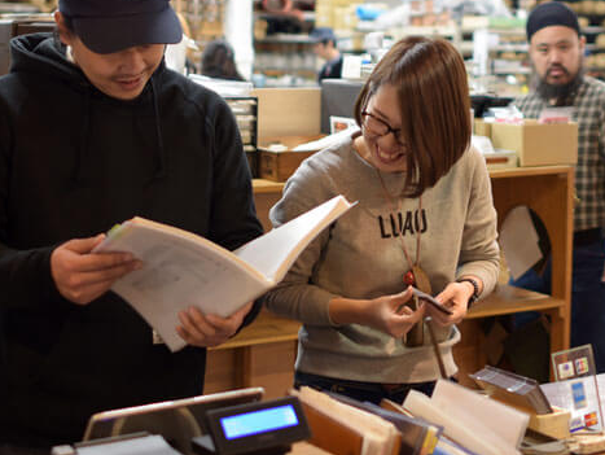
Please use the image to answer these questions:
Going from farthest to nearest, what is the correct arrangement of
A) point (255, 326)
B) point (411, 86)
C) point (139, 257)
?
1. point (255, 326)
2. point (411, 86)
3. point (139, 257)

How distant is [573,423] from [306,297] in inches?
23.0

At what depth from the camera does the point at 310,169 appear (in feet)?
7.57

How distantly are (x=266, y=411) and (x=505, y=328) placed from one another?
286 centimetres

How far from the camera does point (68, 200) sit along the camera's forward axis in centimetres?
189

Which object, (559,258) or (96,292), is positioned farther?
(559,258)

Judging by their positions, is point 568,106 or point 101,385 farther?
point 568,106

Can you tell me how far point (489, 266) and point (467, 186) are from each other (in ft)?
0.62

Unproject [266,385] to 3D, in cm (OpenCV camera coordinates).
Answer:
(-13, 57, 388)

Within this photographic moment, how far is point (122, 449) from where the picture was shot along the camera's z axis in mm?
1443

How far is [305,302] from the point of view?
221 cm

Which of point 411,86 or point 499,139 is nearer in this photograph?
point 411,86

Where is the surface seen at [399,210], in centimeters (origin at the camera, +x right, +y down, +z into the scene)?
(20, -4, 227)

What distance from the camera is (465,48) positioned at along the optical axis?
37.8ft

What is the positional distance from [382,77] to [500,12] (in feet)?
28.9

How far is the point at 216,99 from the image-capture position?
207 cm

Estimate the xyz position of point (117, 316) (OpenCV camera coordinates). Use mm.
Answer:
(-331, 160, 1935)

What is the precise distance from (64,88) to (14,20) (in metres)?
1.43

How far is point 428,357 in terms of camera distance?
2.32 meters

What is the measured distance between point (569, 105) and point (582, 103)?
0.18 ft

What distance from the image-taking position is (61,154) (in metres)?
1.89

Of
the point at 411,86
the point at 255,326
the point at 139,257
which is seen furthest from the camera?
the point at 255,326

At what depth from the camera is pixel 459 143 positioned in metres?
2.19
